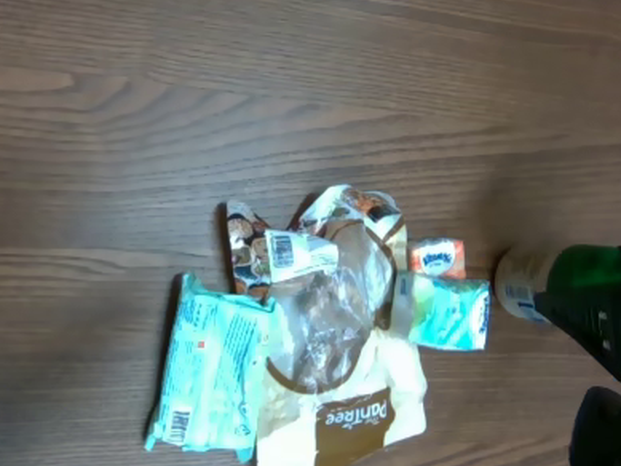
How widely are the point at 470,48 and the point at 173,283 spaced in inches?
12.93

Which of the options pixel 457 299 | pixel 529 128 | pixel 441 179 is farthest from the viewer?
pixel 529 128

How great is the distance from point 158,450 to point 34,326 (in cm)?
12.6

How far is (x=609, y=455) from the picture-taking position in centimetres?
9.0

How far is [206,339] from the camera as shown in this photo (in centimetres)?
35.2

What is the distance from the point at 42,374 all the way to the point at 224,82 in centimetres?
24.7

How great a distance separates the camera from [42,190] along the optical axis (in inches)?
13.31

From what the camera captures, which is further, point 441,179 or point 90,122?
point 441,179

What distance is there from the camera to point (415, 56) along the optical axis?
1.484 feet

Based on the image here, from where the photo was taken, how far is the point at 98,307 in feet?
1.150

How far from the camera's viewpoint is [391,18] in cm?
44.4

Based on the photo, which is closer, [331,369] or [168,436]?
[168,436]

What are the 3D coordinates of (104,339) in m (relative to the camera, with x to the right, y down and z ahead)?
(-0.145, 0.075, 0.352)

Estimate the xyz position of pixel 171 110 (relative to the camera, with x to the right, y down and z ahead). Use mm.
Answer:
(-102, -89, 373)

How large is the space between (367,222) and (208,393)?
17.1 centimetres

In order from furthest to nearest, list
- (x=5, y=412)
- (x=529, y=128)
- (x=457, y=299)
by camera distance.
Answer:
(x=529, y=128)
(x=457, y=299)
(x=5, y=412)

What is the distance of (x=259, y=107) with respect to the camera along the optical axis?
39.8cm

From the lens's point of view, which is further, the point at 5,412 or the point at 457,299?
the point at 457,299

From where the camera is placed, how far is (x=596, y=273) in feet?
1.321

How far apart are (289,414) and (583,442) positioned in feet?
0.984

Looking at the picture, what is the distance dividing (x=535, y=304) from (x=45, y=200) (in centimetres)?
36.1

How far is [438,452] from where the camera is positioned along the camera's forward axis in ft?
1.489

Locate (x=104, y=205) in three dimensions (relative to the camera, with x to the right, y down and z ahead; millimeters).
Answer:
(-146, -20, 353)
